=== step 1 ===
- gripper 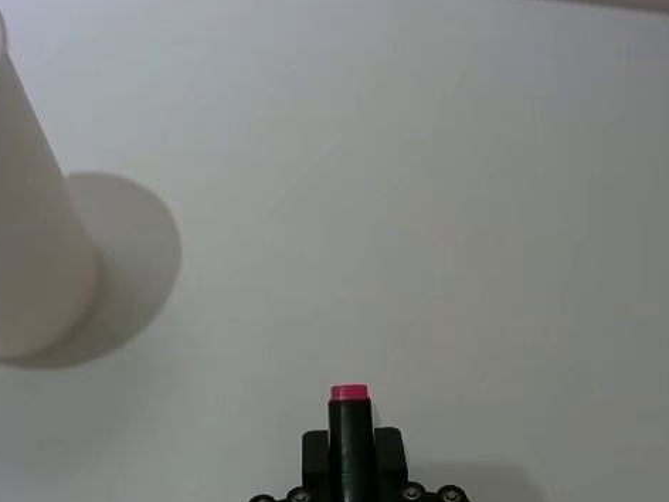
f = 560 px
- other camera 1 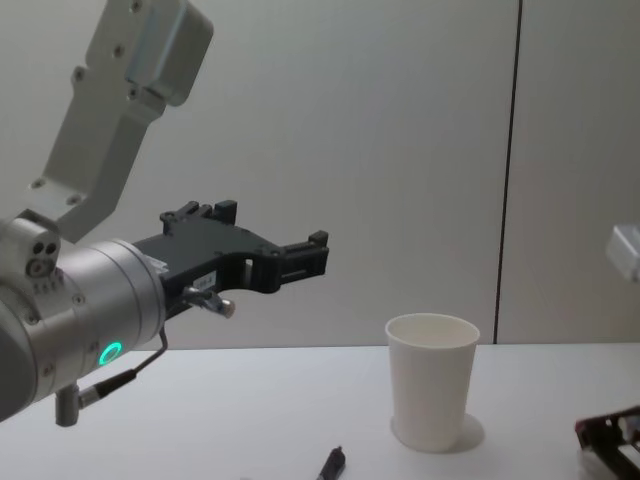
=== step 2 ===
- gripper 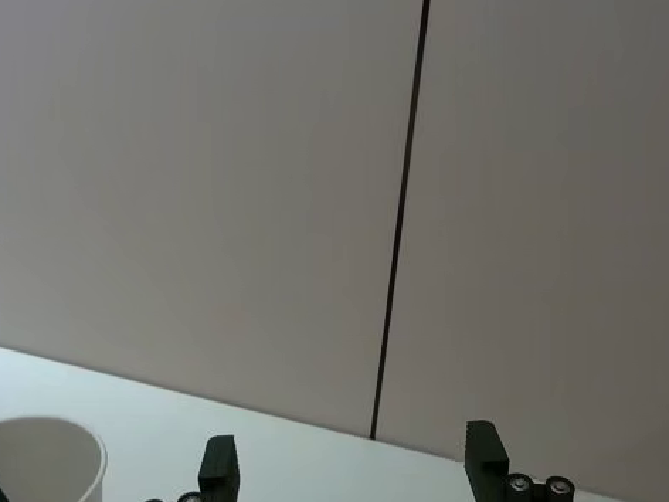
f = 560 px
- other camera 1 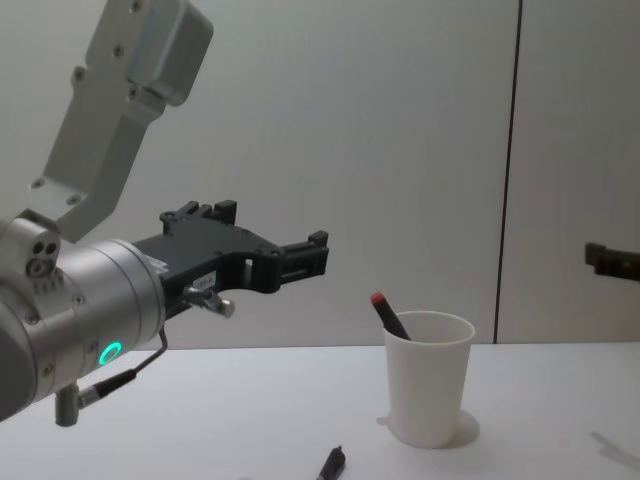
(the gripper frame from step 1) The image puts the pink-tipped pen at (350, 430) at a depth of 15.5cm.
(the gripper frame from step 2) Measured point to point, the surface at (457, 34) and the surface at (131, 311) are 35.0cm apart.
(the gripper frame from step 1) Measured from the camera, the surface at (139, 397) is 22.1cm away.
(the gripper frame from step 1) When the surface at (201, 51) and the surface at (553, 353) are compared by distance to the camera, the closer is the surface at (553, 353).
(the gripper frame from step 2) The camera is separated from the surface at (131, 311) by 49.6cm.
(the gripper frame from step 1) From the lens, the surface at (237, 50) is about 30.3cm away.
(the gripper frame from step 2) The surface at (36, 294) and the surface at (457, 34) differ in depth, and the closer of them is the surface at (457, 34).
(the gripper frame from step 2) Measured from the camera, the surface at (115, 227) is 46.8cm away.
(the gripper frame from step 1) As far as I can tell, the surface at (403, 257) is 25.5cm from the camera.
